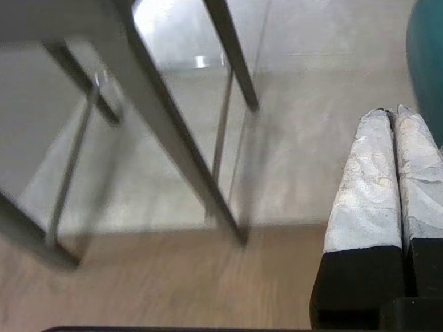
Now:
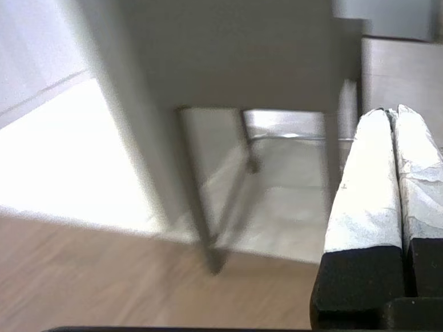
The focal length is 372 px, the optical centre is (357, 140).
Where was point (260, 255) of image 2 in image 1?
[133, 232]
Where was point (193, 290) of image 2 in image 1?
[45, 296]
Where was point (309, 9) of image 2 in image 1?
out of view
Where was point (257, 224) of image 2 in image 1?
[125, 192]
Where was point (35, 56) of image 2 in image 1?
out of view
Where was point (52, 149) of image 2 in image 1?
out of view
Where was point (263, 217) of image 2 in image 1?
[133, 181]
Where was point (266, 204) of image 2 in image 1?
[136, 163]
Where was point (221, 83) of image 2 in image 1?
out of view
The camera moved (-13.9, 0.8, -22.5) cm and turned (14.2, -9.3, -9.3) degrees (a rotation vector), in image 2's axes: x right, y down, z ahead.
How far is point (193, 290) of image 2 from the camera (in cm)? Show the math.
Same point in image 1: (45, 296)
Lens distortion: too large to triangulate
Depth ~ 98.4 cm
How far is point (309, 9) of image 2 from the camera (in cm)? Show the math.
Same point in image 1: out of view, so can't triangulate
Depth ~ 56.4 cm
